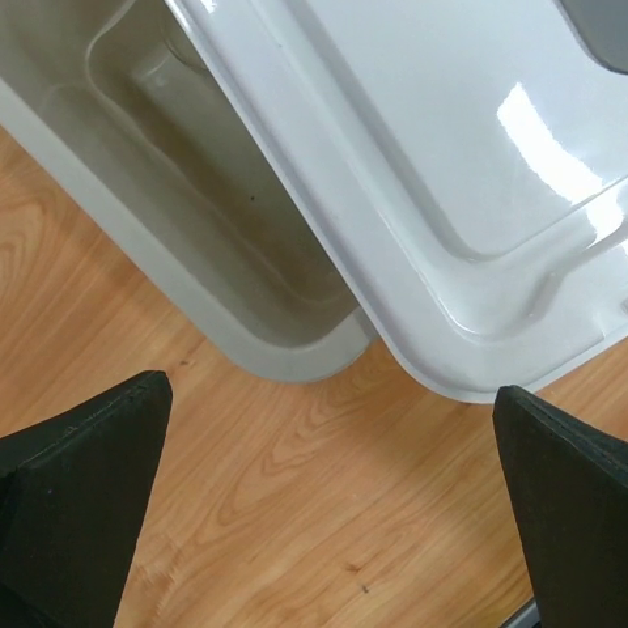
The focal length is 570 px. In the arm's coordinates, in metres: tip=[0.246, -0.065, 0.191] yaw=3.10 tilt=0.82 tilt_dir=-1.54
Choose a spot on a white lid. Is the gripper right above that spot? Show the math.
White lid: at (535, 190)
Where the gripper would land: (340, 370)
Error right in the picture ≈ 0.056 m
Error up in the picture ≈ 0.055 m
Picture right, in the arm's axes = (cos(yaw), sin(yaw)) = (cos(3.10), sin(3.10)) = (-0.999, 0.042)
Picture up, in the arm's axes = (-sin(yaw), cos(yaw)) = (-0.042, -0.999)
Move = error right × picture right + error up × picture up = 0.056 × (-0.999, 0.042) + 0.055 × (-0.042, -0.999) = (-0.058, -0.053) m
New position = tip + move = (0.246, -0.065) + (-0.058, -0.053) = (0.188, -0.118) m
Length of the move = √((-0.058)² + (-0.053)²) = 0.079 m
Lined up (within 0.02 m)? 0.079 ≥ 0.02, so no
